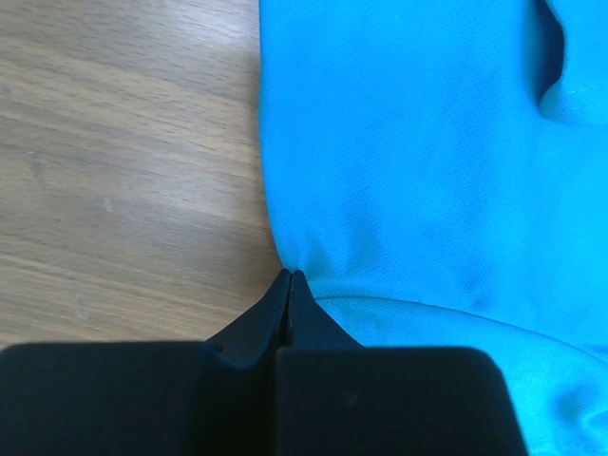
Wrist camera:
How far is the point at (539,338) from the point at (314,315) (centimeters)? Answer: 12.3 centimeters
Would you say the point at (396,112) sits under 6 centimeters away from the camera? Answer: no
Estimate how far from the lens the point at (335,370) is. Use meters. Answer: 0.032 meters
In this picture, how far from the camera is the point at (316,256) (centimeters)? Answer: 14.4 centimeters
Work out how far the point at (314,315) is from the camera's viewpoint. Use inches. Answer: 3.8 inches
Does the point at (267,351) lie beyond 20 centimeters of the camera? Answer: no
